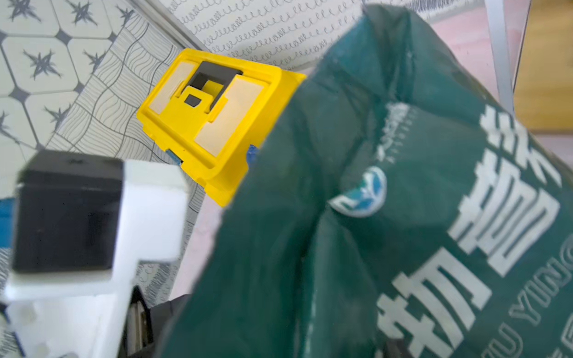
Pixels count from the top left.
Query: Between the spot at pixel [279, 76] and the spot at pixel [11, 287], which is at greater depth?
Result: The spot at pixel [279, 76]
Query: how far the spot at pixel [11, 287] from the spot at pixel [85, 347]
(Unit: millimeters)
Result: Approximately 42 millimeters
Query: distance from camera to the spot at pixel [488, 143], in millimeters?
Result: Approximately 108 millimeters
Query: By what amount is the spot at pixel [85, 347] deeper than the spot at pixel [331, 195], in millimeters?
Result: Approximately 30 millimeters
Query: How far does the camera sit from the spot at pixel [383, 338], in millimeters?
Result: Approximately 97 millimeters
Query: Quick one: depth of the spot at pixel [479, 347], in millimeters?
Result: Approximately 98 millimeters
